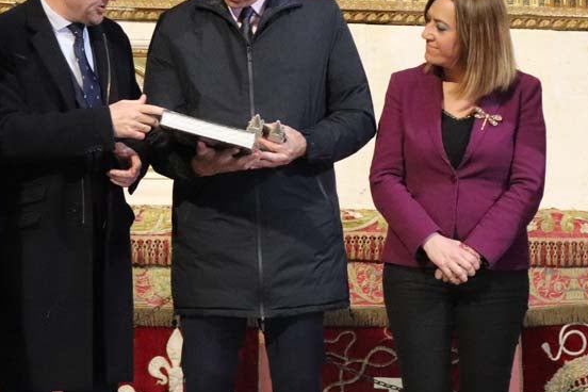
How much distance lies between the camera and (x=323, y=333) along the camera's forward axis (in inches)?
228

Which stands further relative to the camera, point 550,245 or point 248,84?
point 550,245

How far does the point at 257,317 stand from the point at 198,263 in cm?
22

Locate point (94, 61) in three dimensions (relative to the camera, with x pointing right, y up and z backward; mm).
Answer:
(-544, 367, -5469)

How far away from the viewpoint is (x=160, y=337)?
21.6ft

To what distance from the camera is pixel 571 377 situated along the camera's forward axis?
22.7 feet

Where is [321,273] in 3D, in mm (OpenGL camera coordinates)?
(73, -207, -5404)

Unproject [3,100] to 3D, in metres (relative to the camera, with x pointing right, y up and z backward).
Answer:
(-0.77, 0.25, -5.34)

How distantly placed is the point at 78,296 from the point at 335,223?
73 centimetres

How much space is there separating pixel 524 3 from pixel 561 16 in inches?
5.9

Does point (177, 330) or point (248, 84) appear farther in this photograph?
point (177, 330)

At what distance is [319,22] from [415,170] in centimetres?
50

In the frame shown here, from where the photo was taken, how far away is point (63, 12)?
17.6ft

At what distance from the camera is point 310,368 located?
545 cm

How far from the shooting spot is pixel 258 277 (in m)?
5.35

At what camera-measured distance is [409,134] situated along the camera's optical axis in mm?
5607

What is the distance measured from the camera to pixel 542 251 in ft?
22.9

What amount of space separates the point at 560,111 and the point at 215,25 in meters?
2.38

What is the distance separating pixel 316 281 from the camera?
17.7 ft

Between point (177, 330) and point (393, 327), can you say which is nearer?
point (393, 327)

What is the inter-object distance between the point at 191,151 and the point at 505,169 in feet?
2.93
